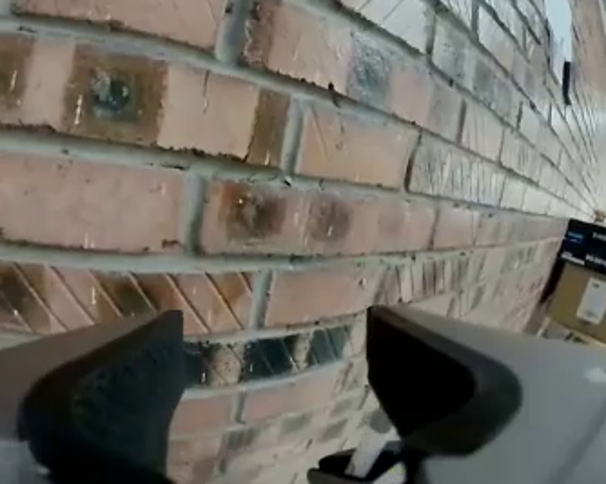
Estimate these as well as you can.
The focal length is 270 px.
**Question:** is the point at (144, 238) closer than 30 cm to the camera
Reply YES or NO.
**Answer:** YES.

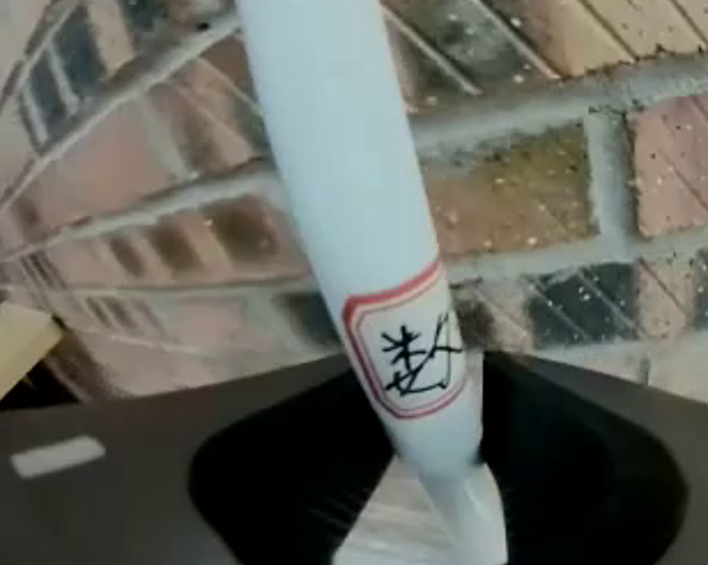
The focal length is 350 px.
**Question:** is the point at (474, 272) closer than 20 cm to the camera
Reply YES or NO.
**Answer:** YES.

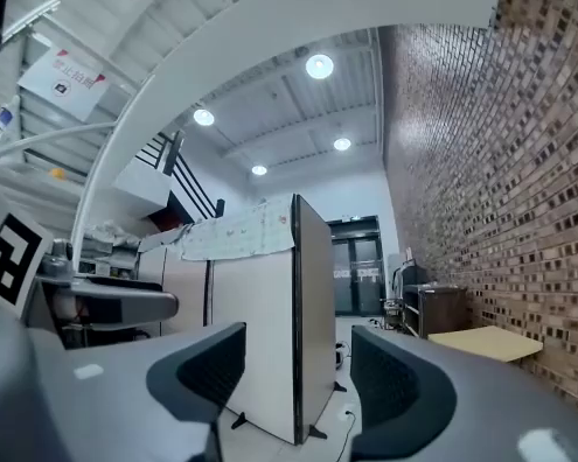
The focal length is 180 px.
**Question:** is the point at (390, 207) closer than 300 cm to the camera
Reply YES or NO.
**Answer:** NO.

